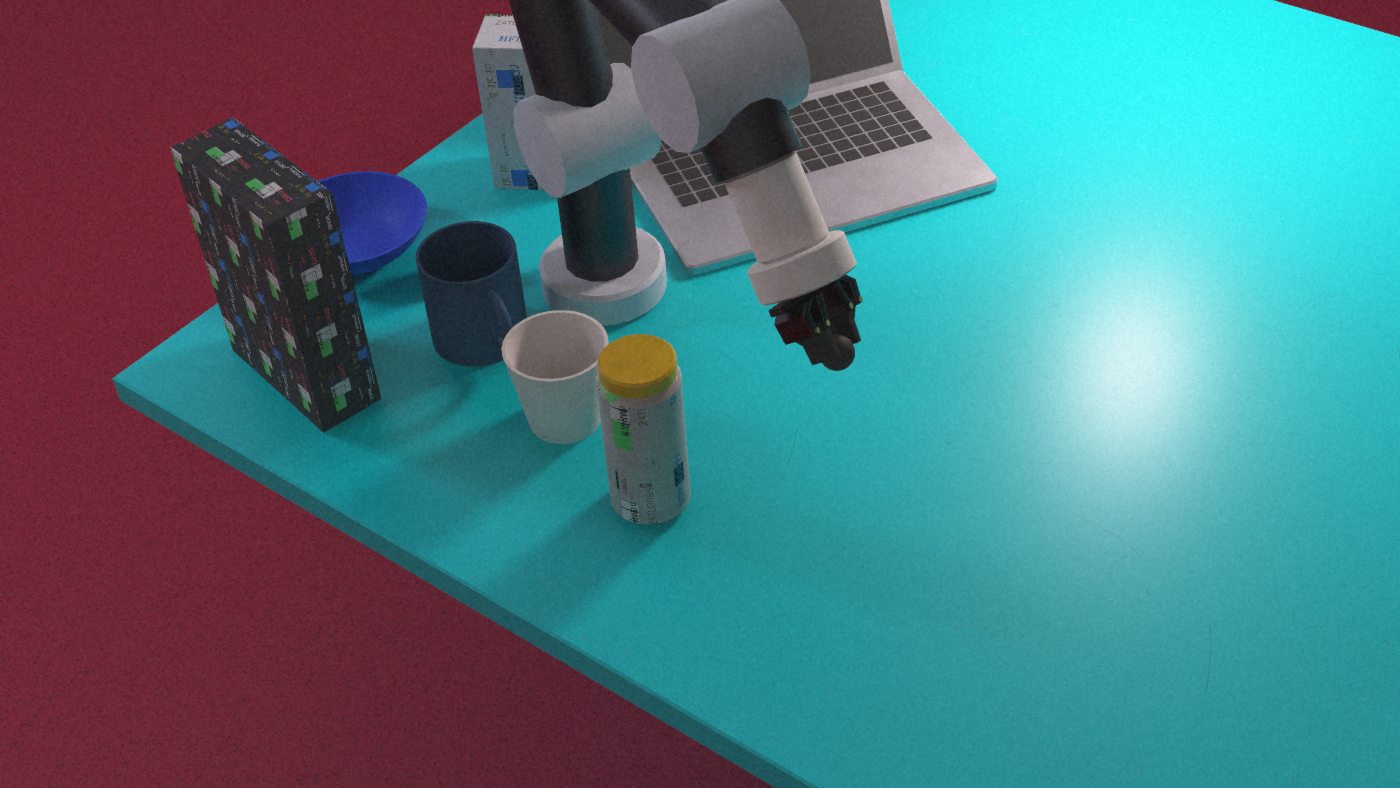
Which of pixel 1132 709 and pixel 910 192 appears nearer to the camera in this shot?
pixel 1132 709

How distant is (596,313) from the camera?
155.7 centimetres

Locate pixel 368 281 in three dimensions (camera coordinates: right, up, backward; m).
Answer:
(-0.307, 0.104, -1.635)

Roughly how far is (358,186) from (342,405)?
296mm

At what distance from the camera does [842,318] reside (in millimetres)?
1277

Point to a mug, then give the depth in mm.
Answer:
[474,305], 1494 mm

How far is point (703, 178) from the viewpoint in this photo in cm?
170.4

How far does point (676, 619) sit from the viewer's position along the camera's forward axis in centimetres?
132.2

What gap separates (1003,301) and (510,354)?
446 mm

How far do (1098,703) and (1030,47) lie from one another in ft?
2.808

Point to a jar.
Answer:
[643, 428]

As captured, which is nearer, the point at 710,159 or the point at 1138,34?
the point at 710,159

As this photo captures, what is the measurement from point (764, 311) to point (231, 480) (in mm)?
1007

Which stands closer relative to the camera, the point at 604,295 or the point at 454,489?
the point at 454,489

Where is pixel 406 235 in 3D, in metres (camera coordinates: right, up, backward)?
(-0.277, 0.150, -1.666)

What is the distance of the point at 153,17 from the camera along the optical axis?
3.177 m

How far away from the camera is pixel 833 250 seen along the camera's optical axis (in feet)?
4.046

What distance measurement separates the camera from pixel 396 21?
3.125 metres

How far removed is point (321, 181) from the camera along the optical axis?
1.685 metres
